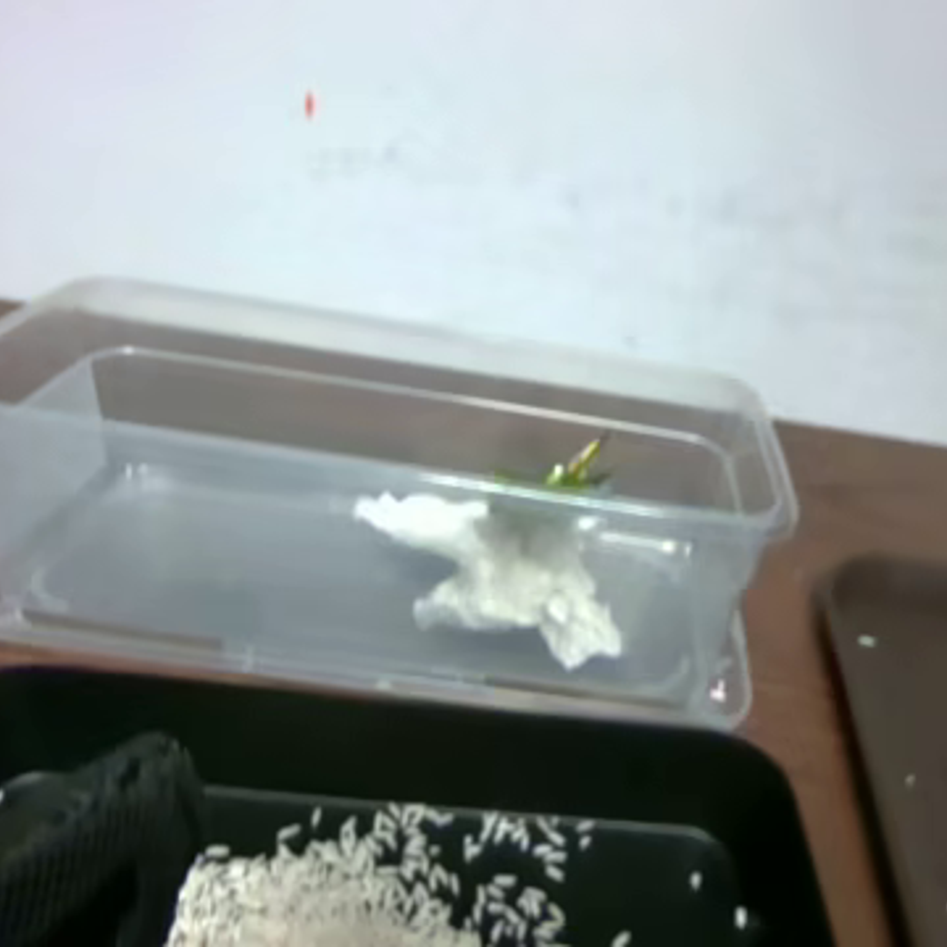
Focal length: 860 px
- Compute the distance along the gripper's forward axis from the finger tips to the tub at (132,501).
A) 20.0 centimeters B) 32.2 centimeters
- A
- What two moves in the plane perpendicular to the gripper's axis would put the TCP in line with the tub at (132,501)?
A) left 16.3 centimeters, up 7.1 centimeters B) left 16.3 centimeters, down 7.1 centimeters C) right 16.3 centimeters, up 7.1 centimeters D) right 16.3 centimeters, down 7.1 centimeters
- B
